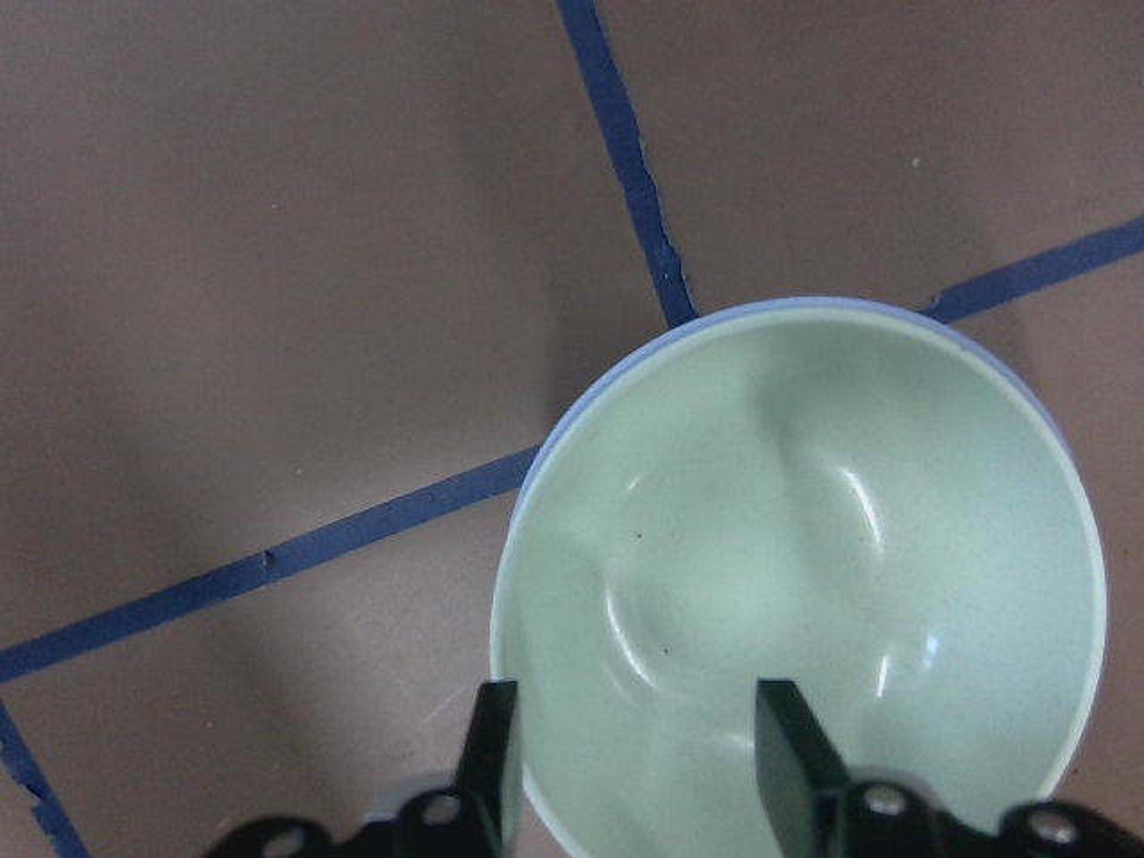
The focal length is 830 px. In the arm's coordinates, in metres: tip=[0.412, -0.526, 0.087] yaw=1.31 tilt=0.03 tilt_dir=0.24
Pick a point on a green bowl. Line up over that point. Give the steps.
Green bowl: pixel (815, 492)
Where the gripper would land: (614, 598)
Gap right in the picture ≈ 0.059 m
Gap up in the picture ≈ 0.026 m
Picture right, in the arm's axes = (cos(yaw), sin(yaw)) = (cos(1.31), sin(1.31)) = (0.258, 0.966)
Picture up, in the arm's axes = (-sin(yaw), cos(yaw)) = (-0.966, 0.258)
Move = gap right × picture right + gap up × picture up = 0.059 × (0.258, 0.966) + 0.026 × (-0.966, 0.258) = (-0.010, 0.064) m
Target = tip + move = (0.412, -0.526) + (-0.010, 0.064) = (0.402, -0.462) m
Length of the move = √((-0.010)² + 0.064²) = 0.065 m
Already lined up (within 0.02 m)? 0.065 ≥ 0.02, so no
